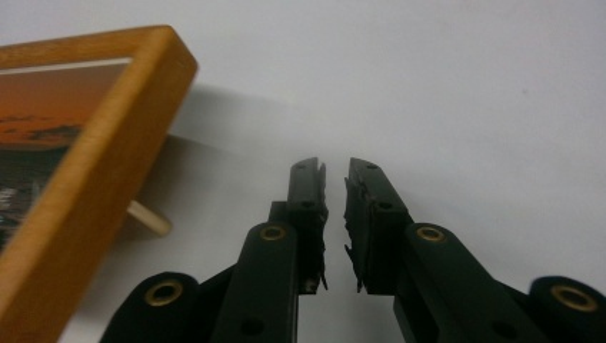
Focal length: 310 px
I'd like the distance from the camera to the small peg. Answer in millimetres. Digits only. If it isn't there, say "missing".
137

